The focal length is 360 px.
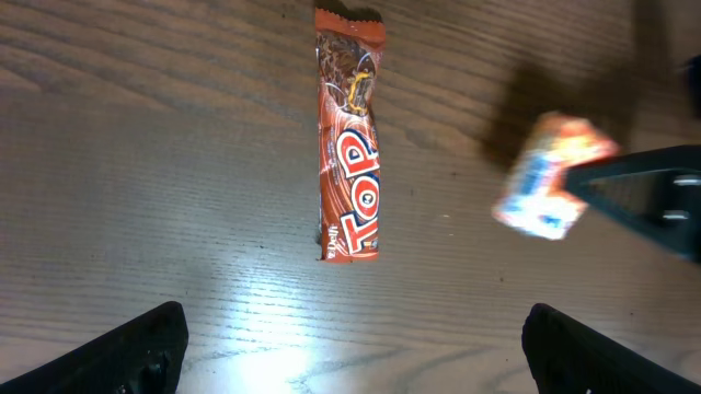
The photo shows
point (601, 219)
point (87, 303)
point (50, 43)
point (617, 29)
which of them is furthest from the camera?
point (601, 219)

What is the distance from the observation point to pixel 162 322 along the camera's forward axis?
3.51 inches

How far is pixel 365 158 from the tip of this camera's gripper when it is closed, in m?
0.164

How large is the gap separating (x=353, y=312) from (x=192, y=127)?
193 millimetres

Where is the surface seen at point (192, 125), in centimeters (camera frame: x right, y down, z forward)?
(-11.1, -5.0, 24.3)

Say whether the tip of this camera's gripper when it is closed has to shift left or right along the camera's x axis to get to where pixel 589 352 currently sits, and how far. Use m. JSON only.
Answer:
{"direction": "right", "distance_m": 0.048}

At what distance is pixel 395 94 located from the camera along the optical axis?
265 millimetres

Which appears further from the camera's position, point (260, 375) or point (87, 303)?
point (260, 375)

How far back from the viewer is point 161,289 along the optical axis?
0.267 meters

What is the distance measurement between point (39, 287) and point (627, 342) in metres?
0.537

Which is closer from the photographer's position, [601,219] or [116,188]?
[116,188]

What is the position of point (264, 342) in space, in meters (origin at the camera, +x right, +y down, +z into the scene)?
(-0.074, 0.119, 0.294)

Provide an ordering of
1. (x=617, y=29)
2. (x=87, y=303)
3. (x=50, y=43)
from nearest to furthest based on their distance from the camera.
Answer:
(x=50, y=43)
(x=87, y=303)
(x=617, y=29)

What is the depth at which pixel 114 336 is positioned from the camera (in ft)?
0.242

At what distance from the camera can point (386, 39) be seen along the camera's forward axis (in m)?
0.254

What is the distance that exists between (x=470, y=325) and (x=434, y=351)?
42mm

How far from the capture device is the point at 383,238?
0.291 meters

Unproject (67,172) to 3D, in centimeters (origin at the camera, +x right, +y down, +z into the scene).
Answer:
(-19.1, -1.7, 23.5)

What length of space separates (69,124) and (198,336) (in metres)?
0.178

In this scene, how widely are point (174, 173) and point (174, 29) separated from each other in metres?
0.095

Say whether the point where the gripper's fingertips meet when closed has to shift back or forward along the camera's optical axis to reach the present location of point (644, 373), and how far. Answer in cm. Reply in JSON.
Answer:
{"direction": "back", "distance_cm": 3.6}

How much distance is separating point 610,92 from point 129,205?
0.391m

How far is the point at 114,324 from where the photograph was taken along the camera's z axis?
0.266 meters

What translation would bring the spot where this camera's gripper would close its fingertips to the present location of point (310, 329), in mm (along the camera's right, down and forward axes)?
(-35, 77, 204)

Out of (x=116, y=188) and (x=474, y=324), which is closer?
(x=116, y=188)

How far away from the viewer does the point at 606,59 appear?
291mm

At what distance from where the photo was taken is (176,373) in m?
0.098
